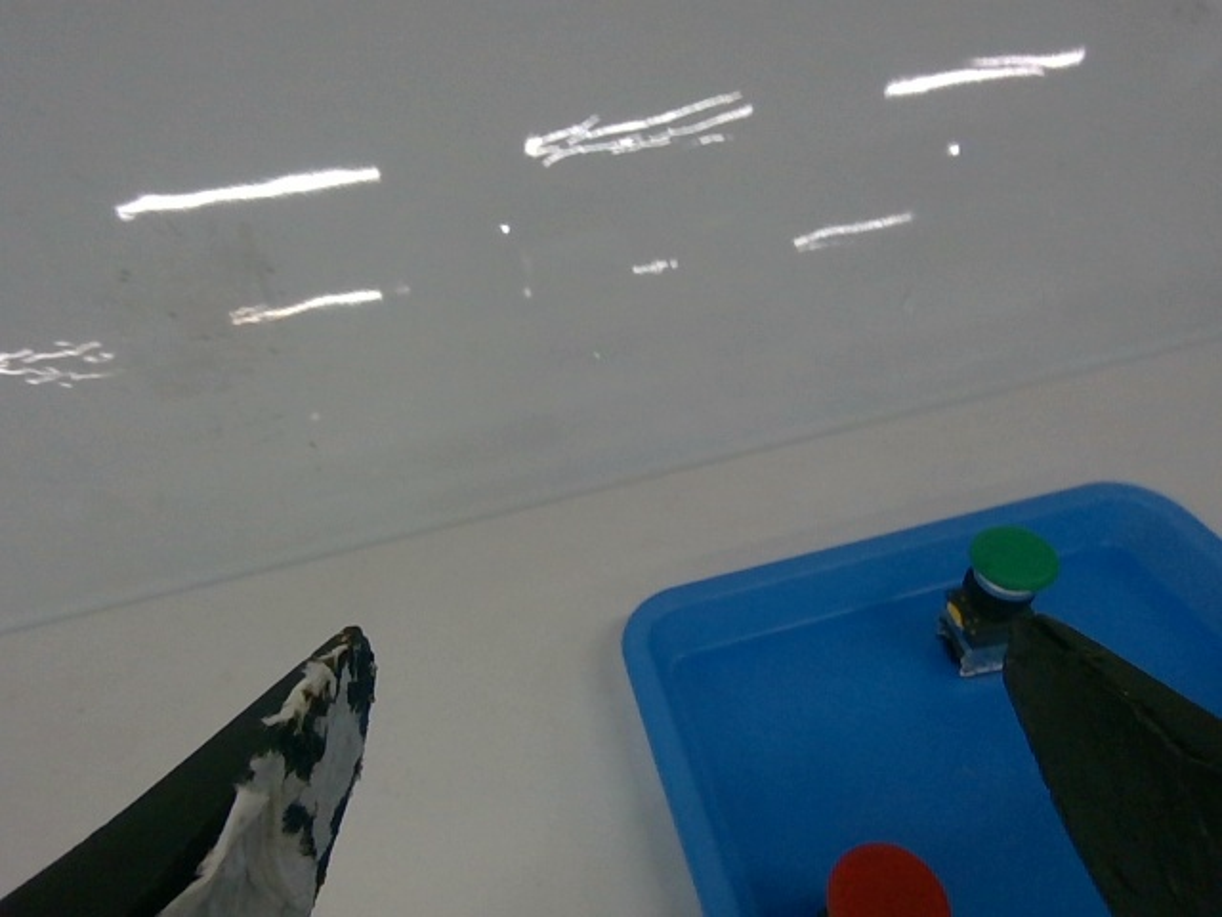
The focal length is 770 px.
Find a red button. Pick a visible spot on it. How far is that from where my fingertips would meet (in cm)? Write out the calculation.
Where the fingertips would meet: pixel (694, 654), depth ≈ 10.0 cm
Red button: pixel (881, 879), depth ≈ 25.4 cm
Ahead = object depth − fingertip depth = 25.4 − 10.0 = 15.4 cm
Right of the fingertips ≈ 7.6 cm
Down from the fingertips ≈ 11.0 cm
Straight-line distance = √(ahead² + right² + down²) = √(15.4² + 7.6² + 11.0²) = 20.4 cm
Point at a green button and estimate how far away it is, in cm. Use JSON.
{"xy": [1012, 554], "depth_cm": 35.3}
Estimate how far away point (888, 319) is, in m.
0.561
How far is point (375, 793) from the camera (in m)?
0.371
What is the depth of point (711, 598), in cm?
40.6
